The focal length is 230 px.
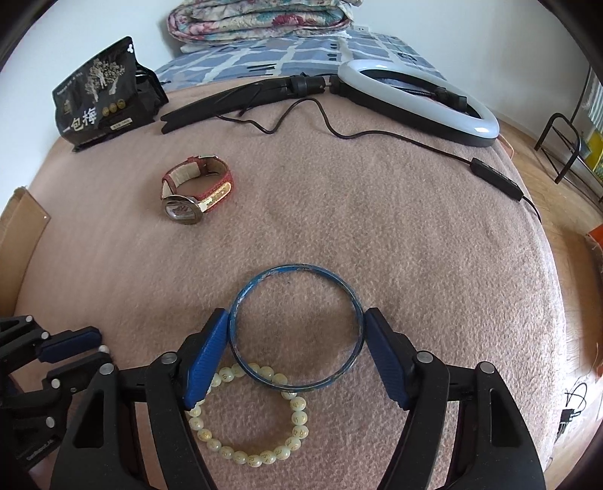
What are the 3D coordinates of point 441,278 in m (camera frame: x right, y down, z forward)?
(0.089, 0.017, 0.123)

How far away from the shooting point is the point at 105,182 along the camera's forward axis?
7.73 inches

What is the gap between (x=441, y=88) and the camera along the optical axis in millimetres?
265

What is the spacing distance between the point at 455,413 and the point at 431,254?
0.10 meters

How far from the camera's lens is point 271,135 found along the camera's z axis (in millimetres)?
201

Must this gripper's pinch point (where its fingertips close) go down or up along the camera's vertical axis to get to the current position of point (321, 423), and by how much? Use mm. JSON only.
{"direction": "down", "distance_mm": 47}

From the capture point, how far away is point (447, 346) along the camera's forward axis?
0.10 metres

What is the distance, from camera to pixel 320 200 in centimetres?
15.6

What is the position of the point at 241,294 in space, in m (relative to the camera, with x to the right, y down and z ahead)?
(-0.030, 0.024, 0.123)

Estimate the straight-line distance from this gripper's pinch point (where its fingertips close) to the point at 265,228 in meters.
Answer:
0.06

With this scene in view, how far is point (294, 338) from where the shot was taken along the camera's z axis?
0.370 ft

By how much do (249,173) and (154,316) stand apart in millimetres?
127

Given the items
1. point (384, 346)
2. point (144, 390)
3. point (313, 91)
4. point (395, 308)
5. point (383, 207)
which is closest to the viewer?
point (144, 390)

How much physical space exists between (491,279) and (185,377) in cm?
18.3

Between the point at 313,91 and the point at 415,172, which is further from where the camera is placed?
the point at 313,91

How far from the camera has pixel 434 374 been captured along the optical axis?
6.0 cm

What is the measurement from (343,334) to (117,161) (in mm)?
315

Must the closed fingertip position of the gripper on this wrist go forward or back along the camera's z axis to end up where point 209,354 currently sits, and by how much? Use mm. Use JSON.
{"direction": "back", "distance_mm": 44}

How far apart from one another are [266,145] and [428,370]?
20.1 cm

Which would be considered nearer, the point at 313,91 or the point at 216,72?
the point at 313,91

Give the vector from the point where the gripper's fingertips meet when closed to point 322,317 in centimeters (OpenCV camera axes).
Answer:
(1.3, -0.2, -1.2)

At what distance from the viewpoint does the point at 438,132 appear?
0.19m

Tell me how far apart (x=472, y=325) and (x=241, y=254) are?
0.493 ft

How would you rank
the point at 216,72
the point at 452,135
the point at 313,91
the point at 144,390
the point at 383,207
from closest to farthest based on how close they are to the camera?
the point at 144,390
the point at 383,207
the point at 452,135
the point at 313,91
the point at 216,72

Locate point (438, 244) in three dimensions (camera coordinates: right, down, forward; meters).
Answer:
(0.095, -0.005, 0.135)

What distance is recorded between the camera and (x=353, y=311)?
0.386ft

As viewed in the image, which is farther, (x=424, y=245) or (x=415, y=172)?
(x=415, y=172)
